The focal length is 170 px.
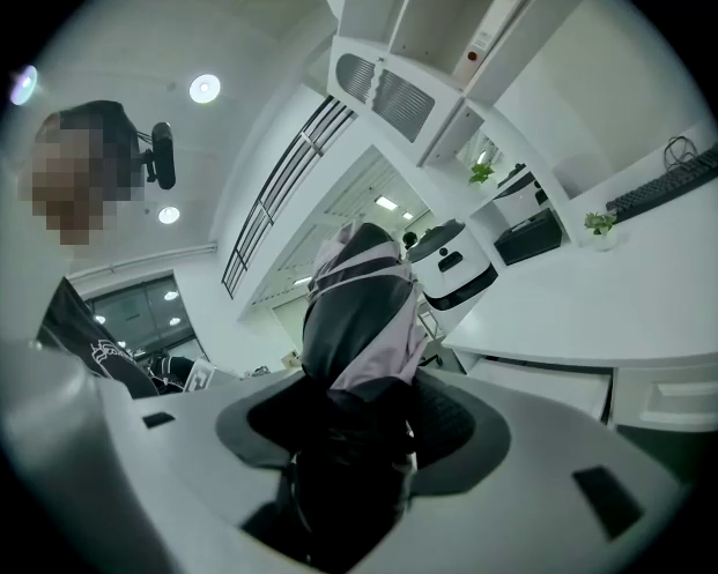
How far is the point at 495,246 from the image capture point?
516mm

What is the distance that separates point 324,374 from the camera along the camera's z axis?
0.09m

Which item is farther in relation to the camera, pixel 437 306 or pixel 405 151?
pixel 437 306

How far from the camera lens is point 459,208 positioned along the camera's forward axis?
52.9 cm

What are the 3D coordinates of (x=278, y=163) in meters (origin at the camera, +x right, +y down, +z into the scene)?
(-1.419, -2.159, 2.504)

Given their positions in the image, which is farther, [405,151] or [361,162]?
[361,162]

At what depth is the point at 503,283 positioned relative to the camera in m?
0.46

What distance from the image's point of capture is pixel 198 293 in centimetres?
372.7

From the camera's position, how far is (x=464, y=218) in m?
0.53

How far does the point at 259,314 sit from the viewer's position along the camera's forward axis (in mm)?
4714

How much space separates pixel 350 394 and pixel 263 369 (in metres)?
4.75

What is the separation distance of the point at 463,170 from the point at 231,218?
15.908 ft

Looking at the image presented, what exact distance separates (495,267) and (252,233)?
156.83 inches

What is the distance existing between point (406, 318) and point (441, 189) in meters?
0.63

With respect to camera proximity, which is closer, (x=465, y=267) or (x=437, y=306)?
(x=465, y=267)

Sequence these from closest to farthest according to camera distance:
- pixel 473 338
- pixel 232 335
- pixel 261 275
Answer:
pixel 473 338 → pixel 261 275 → pixel 232 335

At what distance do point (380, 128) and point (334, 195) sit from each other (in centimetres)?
201.4

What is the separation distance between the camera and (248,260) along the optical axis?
11.632 ft

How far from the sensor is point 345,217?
3504mm

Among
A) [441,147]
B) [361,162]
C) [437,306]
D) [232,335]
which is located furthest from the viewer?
[232,335]

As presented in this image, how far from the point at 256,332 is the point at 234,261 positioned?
2.02 metres

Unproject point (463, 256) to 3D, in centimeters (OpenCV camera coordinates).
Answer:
(65.0, -18.7, 98.4)

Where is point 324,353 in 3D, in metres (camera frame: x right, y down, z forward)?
(-0.019, 0.036, 0.089)
